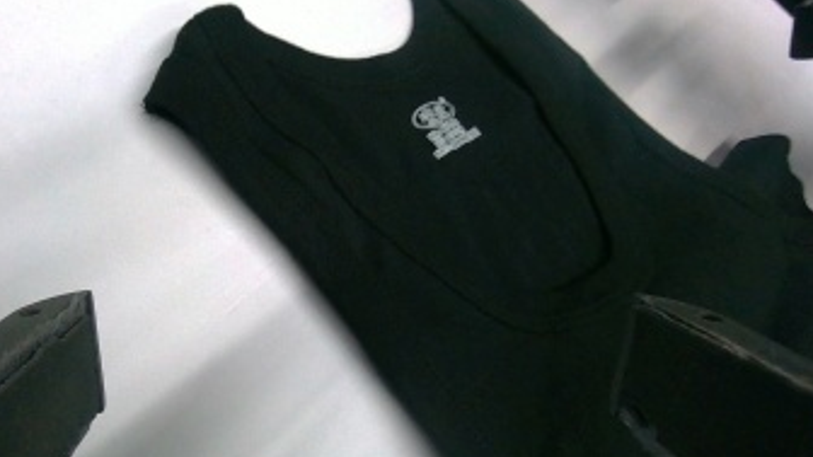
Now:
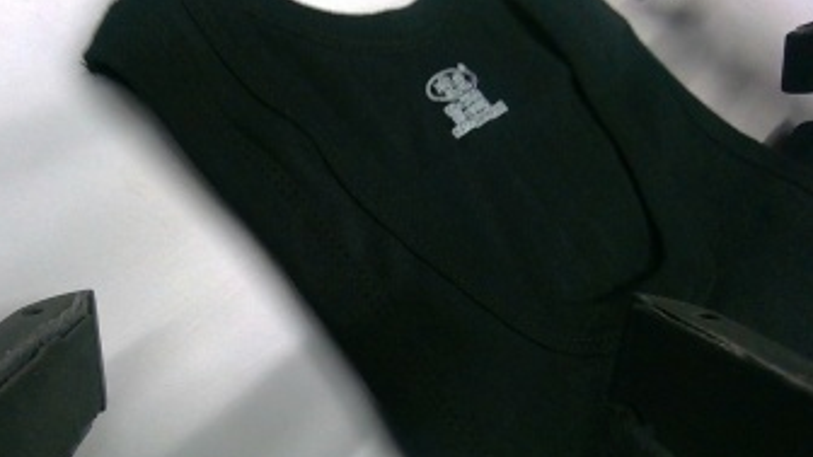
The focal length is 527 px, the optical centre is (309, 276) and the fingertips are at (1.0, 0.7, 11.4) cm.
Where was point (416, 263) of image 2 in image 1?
[405, 259]
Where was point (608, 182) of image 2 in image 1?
[565, 193]
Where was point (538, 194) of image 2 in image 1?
[505, 204]
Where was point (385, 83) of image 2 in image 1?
[379, 115]
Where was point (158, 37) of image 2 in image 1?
[201, 85]
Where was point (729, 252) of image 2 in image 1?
[668, 251]
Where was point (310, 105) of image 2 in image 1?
[319, 134]
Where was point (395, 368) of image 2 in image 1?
[388, 339]
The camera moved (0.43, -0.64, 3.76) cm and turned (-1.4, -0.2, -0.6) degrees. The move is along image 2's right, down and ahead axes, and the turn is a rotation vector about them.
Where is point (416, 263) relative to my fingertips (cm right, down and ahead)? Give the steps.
Match in image 1: (405, 259)
Lens distortion: small
Corrected for the turn = (405, 259) rotated by (1.4, 0.2, 0.6) degrees = (407, 247)
Parallax in y = 247 - 263 = -16 px
Pixels from centre = 247 - 276 = -29 px
Depth = (focal length * move down - pixels from centre * move ahead) / parallax = (527 * (-0.64) - (-29) * 3.76) / (-16) = (-337.28 - (-109.04)) / (-16) = -228.24 / (-16) = 14.3 cm
Right of the camera = (x - centre x) * depth / focal length = (416 - 309) * 14.3 / 527 = 2.9 cm
Down from the camera = (y - centre y) * depth / focal length = (263 - 276) * 14.3 / 527 = -0.4 cm
From the fingertips = (right, down, depth) - fingertips = (2.9, -0.4, 14.3) - (1.0, 0.7, 11.4) = (1.9, -1.1, 2.9) cm
Between the fingers? no
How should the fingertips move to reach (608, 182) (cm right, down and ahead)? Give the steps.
Match in image 1: (565, 193)
Lens distortion: small
Corrected for the turn = (565, 193) rotated by (1.4, 0.2, 0.6) degrees = (569, 182)
Parallax in x = 569 - 608 = -39 px
Pixels from centre = 569 - 309 = 260 px
Depth = (focal length * move right - pixels from centre * move ahead) / parallax = (527 * 0.43 - 260 * 3.76) / (-39) = (226.61 - 977.6) / (-39) = -750.99 / (-39) = 19.3 cm
Right of the camera = (x - centre x) * depth / focal length = (608 - 309) * 19.3 / 527 = 11.0 cm
Down from the camera = (y - centre y) * depth / focal length = (182 - 276) * 19.3 / 527 = -3.4 cm
From the fingertips = (right, down, depth) - fingertips = (11.0, -3.4, 19.3) - (1.0, 0.7, 11.4) = (10.0, -4.1, 7.9) cm
Between the fingers? no
